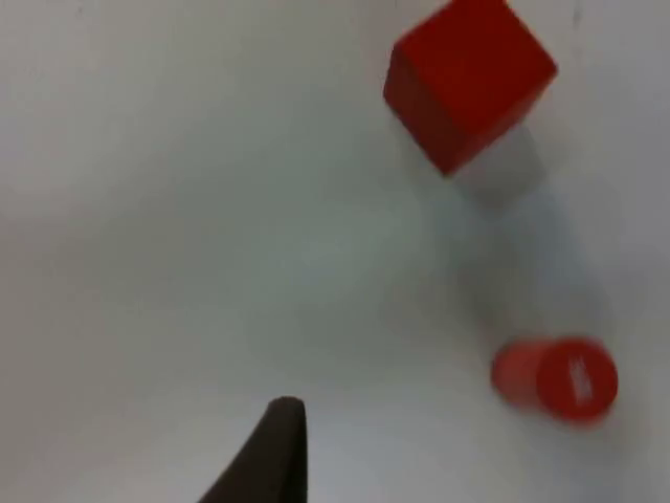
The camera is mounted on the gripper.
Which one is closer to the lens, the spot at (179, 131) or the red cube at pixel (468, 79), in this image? the red cube at pixel (468, 79)
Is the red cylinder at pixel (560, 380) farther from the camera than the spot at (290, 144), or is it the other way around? the spot at (290, 144)
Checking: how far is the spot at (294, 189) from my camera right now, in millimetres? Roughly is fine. 289 millimeters
